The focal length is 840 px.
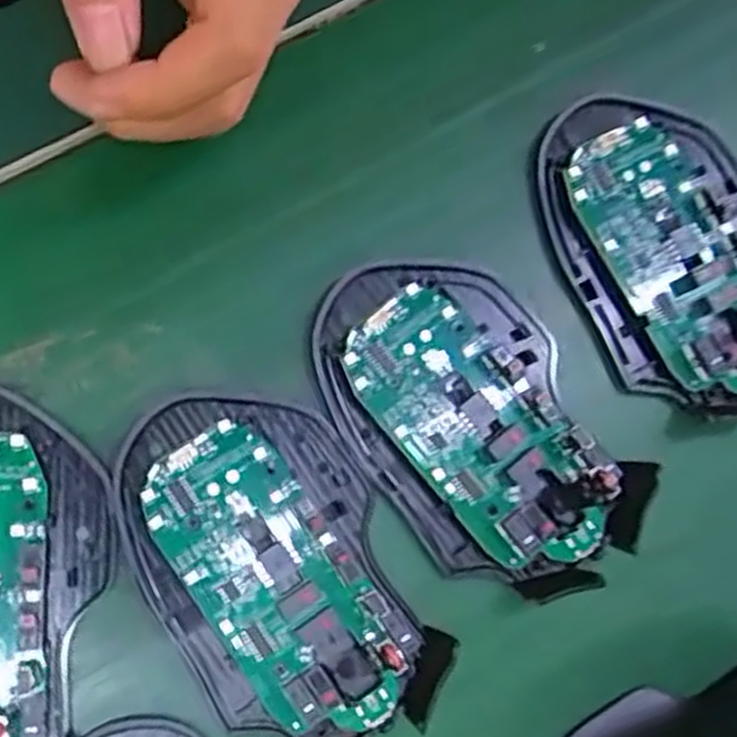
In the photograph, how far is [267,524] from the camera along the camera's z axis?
0.24 metres

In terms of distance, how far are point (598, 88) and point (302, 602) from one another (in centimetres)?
20.0

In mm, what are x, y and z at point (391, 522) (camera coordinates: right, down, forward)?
(7, 49, 267)

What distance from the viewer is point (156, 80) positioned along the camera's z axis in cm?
21.5

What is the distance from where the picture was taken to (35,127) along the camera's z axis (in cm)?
26.7

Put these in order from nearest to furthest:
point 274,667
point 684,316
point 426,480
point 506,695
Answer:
point 274,667 < point 426,480 < point 684,316 < point 506,695

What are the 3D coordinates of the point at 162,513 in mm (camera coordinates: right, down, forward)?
(-61, 43, 240)

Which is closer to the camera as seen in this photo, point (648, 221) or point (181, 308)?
point (181, 308)

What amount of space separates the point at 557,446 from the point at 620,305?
54 mm

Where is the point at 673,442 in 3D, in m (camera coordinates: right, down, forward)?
(0.100, 0.026, 0.297)

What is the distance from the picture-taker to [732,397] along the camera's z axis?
0.967 feet

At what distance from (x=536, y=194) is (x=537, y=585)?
0.13m

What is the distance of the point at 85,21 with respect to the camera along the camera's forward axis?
219 mm

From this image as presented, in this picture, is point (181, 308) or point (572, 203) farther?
point (572, 203)

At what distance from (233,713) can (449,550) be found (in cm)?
8.3

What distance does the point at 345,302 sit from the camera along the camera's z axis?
0.28m

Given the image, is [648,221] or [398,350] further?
[648,221]

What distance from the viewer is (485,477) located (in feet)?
0.87

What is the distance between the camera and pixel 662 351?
29.2 centimetres

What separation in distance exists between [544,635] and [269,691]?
0.419 ft

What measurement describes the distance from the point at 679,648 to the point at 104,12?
0.26 meters

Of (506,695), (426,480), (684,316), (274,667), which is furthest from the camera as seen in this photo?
(506,695)

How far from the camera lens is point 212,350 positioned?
26.3 cm
